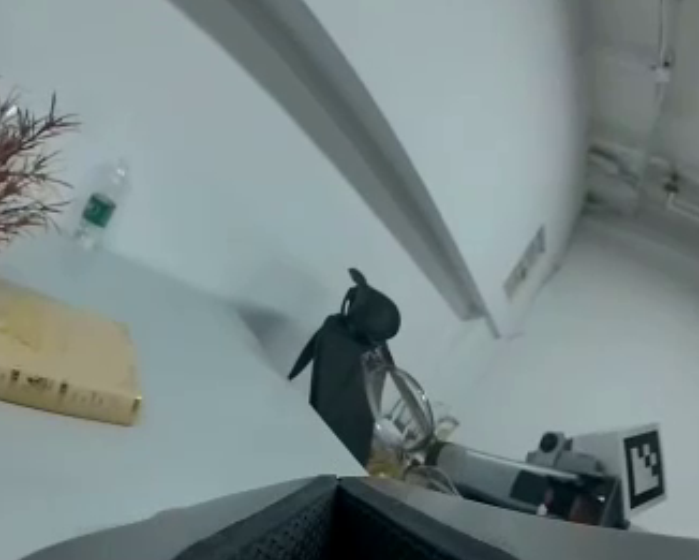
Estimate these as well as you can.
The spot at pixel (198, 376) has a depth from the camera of 48.4 centimetres.
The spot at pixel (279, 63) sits 77.4 centimetres from the camera.
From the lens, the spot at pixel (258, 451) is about 41.0 centimetres away.
